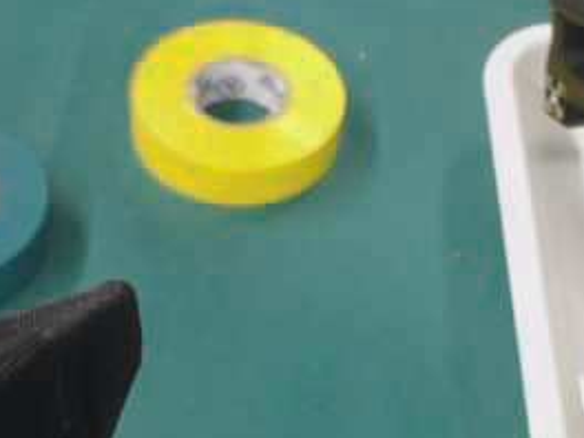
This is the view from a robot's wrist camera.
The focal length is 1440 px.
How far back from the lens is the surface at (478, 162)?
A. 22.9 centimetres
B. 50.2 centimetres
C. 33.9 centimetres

B

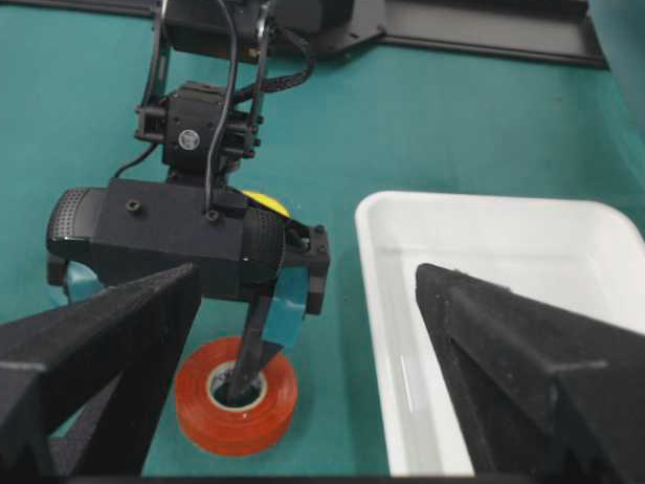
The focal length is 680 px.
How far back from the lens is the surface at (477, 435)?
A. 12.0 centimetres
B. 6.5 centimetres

A

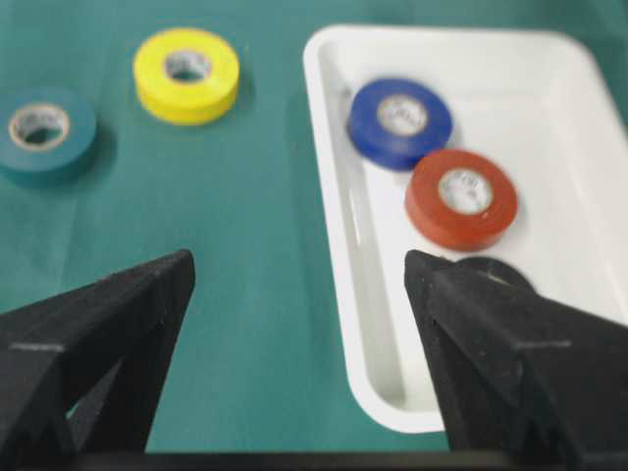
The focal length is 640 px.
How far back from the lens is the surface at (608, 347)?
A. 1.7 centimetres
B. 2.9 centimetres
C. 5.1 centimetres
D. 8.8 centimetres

D

